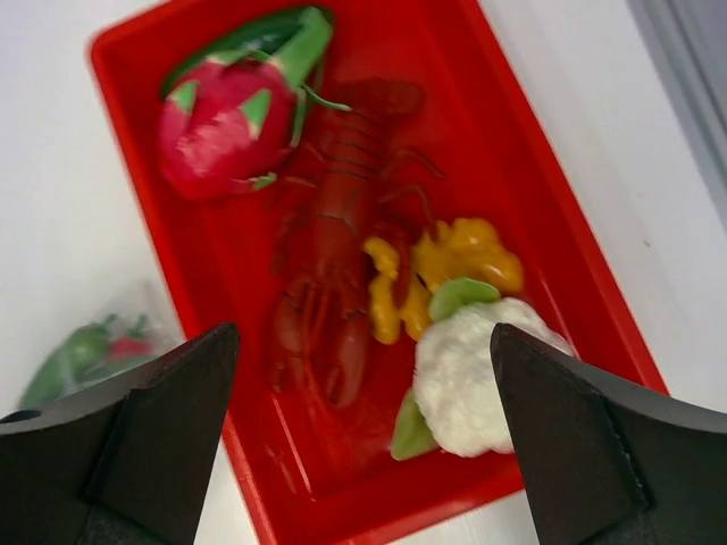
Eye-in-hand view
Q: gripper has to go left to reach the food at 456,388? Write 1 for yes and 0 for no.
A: 0
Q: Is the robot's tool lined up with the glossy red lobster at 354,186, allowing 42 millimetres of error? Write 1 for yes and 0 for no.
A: 0
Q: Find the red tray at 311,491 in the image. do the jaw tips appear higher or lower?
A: Higher.
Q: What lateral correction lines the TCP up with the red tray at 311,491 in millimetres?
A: Left 45 millimetres.
